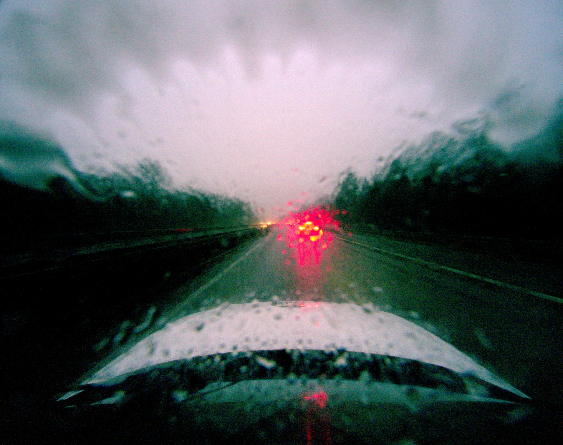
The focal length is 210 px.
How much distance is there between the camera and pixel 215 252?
9.94 m

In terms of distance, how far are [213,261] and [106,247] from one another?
4.08 m

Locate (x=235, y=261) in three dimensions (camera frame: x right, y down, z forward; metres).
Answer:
(-2.00, 1.60, 8.40)

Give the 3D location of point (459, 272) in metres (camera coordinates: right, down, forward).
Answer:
(5.32, 1.54, 6.43)

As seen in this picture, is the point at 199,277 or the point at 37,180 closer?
the point at 199,277

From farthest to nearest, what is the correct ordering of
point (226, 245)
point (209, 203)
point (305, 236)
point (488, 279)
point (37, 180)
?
point (37, 180)
point (305, 236)
point (226, 245)
point (209, 203)
point (488, 279)

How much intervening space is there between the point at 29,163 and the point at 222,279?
104ft

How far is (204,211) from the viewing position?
11.3 m

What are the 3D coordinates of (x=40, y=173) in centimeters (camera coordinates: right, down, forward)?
(-2781, -539, 2394)

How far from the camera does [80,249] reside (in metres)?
4.15

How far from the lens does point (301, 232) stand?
18.1 m

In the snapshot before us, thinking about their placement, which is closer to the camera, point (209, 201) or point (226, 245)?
point (209, 201)

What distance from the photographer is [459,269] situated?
6463 mm

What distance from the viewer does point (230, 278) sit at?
6.16 meters

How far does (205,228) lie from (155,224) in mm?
42585

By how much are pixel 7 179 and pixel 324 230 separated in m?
30.9

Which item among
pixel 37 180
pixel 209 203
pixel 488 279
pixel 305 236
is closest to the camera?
pixel 488 279

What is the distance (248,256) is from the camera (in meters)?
10.4

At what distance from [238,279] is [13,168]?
33.0m

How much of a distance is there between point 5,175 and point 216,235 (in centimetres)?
2450

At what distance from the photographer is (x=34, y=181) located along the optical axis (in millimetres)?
23495

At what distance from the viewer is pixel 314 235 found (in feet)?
59.1

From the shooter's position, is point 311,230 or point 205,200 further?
point 311,230
